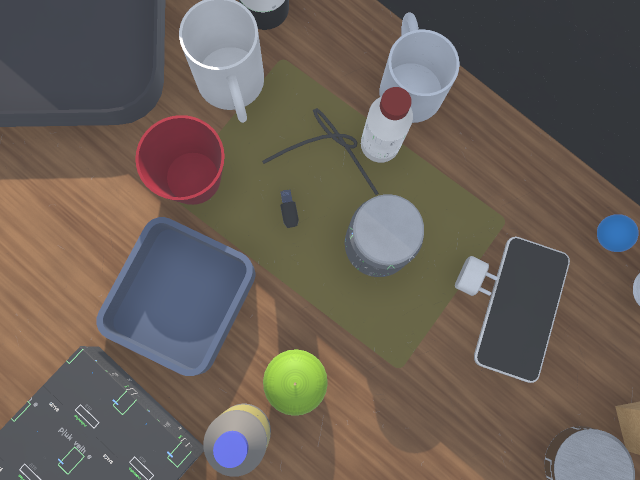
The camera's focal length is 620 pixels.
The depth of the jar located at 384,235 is 61.8 cm.
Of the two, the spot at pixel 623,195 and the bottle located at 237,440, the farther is the spot at pixel 623,195.
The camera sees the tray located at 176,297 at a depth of 69.3 cm.
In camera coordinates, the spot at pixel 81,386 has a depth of 61.8 cm.
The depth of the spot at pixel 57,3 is 75.1 cm.
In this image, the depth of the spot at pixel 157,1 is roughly 71.6 cm.
